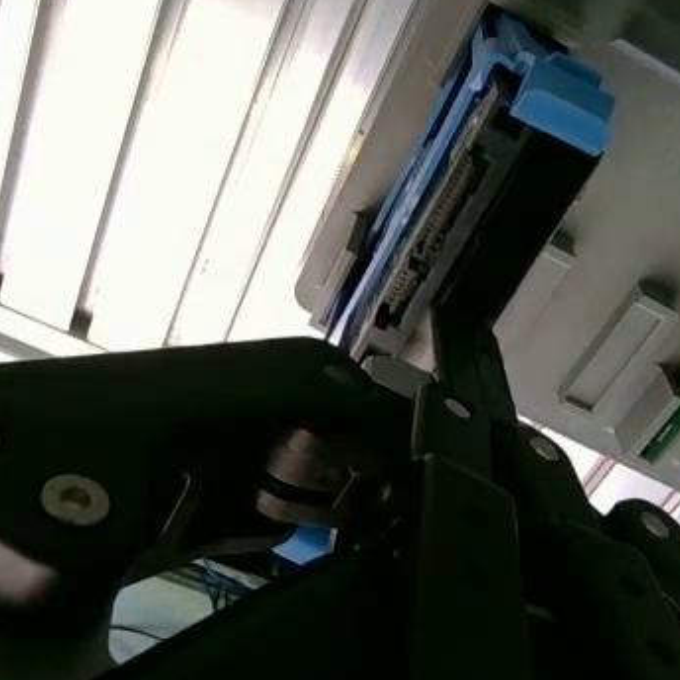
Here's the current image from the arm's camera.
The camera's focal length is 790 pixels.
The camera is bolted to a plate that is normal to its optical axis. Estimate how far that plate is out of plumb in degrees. 61 deg
